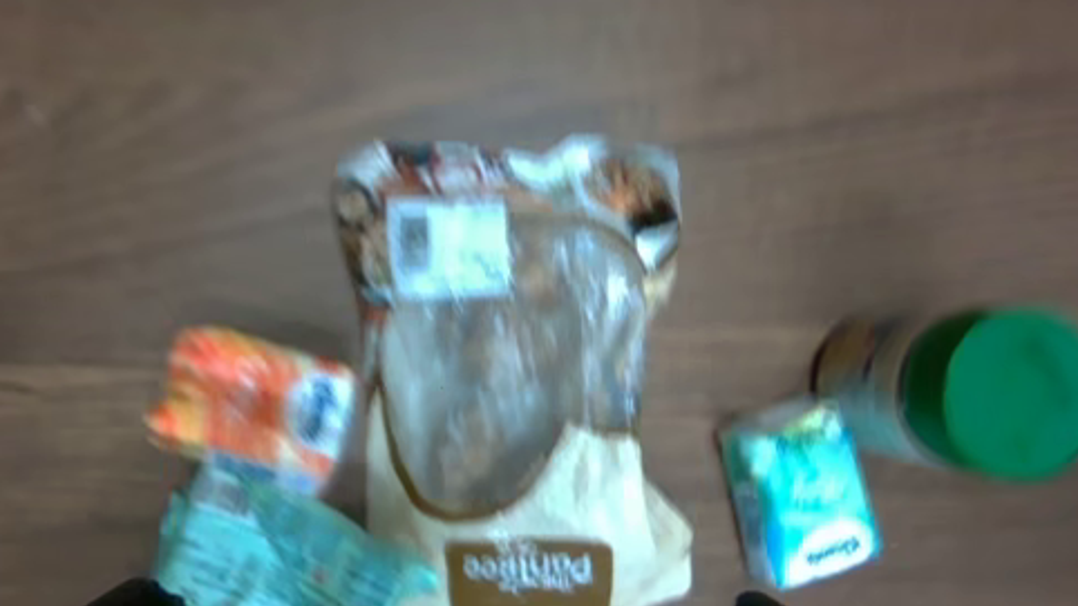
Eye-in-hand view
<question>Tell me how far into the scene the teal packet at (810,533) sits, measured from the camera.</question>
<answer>32.2 cm.</answer>
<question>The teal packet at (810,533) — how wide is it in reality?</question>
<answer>5.6 cm.</answer>
